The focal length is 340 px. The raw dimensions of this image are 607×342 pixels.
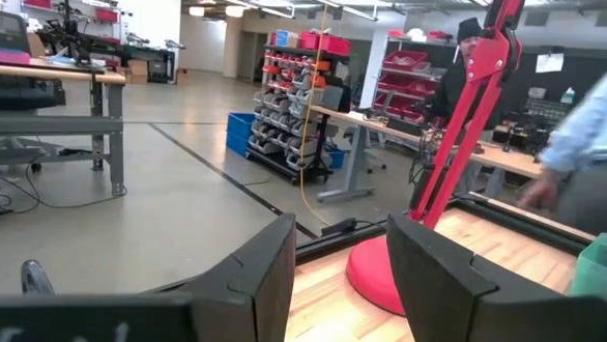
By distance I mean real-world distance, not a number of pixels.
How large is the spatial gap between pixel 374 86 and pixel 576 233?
15.785 feet

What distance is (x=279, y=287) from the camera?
78mm

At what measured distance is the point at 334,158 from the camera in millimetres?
3699

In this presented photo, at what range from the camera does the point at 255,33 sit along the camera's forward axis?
599.4 cm

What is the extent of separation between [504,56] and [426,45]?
5318 millimetres

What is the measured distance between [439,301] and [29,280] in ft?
1.168

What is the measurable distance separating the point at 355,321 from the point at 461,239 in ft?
1.088

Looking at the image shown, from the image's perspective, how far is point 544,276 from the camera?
512mm

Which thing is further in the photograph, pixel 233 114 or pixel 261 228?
pixel 233 114

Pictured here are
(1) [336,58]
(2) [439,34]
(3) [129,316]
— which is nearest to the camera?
(3) [129,316]

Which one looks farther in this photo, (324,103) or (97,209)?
(324,103)

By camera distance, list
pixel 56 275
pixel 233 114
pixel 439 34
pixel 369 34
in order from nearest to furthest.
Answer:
1. pixel 56 275
2. pixel 233 114
3. pixel 439 34
4. pixel 369 34

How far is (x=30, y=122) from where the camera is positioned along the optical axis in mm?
2067

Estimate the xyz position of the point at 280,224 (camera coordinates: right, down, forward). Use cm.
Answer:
(-0.7, 1.5, 9.6)

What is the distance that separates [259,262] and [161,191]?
115.28 inches

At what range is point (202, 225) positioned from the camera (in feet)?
7.650

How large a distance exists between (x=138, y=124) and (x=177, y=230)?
2.781 m

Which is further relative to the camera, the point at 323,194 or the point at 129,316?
the point at 323,194

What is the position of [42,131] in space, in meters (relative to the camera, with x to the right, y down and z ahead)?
(-1.617, -0.248, 2.115)

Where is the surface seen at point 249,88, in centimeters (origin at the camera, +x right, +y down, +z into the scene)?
(-99.1, -151.2, 619.5)

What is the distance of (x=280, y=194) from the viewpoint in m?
3.073

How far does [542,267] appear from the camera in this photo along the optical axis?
21.17 inches

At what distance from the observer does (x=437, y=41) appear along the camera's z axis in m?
4.884
